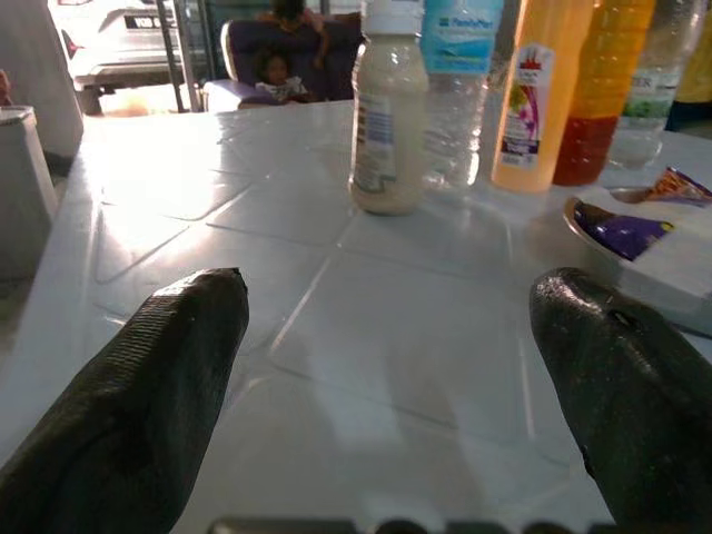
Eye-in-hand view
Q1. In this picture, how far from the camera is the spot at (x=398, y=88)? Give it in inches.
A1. Roughly 11.9 in.

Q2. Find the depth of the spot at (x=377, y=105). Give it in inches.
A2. Roughly 12.1 in.

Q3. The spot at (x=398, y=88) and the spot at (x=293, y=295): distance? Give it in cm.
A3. Roughly 15.6 cm.

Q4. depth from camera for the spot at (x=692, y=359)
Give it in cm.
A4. Roughly 6.4 cm.

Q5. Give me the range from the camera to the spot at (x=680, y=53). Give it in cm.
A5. Roughly 41.6 cm.

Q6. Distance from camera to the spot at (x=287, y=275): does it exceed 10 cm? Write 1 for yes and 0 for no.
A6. 1

